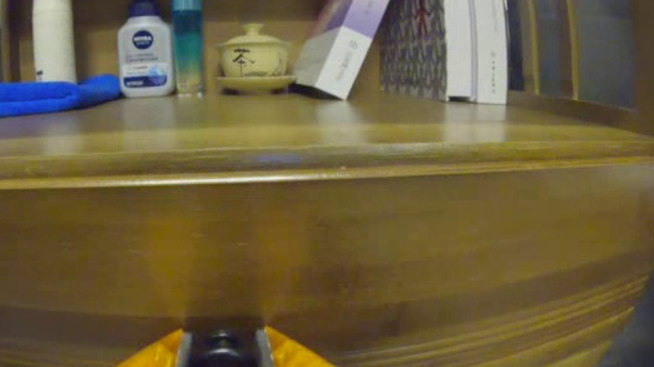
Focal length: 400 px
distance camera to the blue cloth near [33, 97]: 27 centimetres
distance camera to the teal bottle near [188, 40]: 40 centimetres
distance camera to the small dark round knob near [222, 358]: 12 centimetres
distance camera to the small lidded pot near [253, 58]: 38 centimetres
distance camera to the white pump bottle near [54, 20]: 31 centimetres
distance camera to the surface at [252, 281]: 13 centimetres
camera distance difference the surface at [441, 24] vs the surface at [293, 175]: 21 centimetres
